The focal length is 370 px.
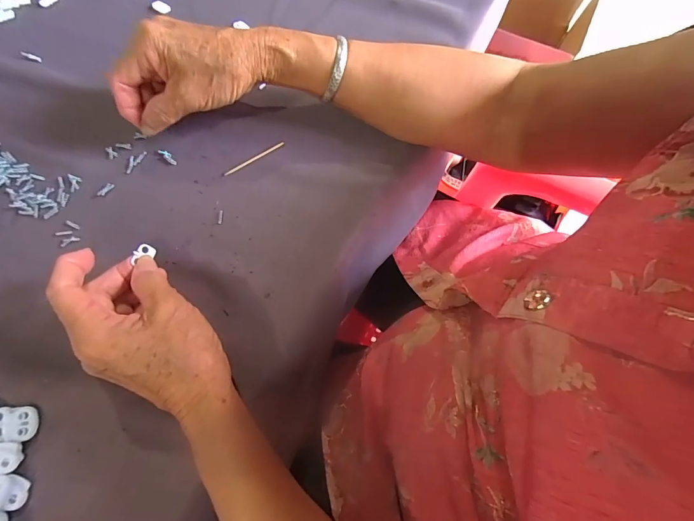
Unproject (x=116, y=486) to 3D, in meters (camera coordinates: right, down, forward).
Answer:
(-0.157, 0.154, 0.251)

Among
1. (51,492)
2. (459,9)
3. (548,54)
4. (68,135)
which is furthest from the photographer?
(548,54)

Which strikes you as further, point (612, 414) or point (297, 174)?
point (297, 174)

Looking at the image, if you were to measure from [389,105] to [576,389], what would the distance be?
0.249 meters

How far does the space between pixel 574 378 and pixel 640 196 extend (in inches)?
4.41

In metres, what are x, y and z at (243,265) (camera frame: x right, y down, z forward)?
(-0.085, 0.004, 0.303)

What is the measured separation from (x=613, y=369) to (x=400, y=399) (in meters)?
0.166

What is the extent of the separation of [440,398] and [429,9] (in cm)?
39.0

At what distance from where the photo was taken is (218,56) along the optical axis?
0.906 feet

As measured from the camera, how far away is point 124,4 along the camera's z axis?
0.395 metres

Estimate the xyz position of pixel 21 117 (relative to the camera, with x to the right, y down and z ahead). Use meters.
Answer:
(-0.300, -0.132, 0.341)

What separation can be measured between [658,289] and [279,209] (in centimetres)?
25.8

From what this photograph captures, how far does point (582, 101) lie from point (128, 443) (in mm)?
405

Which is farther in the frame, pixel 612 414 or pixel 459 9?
pixel 459 9

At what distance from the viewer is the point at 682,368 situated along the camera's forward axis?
156 millimetres

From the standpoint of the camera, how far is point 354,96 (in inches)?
12.15

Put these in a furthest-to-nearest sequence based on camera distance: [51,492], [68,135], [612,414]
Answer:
[68,135] → [51,492] → [612,414]

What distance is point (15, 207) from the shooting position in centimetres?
31.5

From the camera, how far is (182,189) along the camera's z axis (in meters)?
0.328

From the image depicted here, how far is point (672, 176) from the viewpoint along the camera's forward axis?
0.204 meters

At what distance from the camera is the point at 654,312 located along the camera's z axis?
0.548 feet

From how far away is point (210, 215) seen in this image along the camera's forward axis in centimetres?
31.9

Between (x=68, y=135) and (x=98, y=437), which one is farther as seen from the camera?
(x=68, y=135)
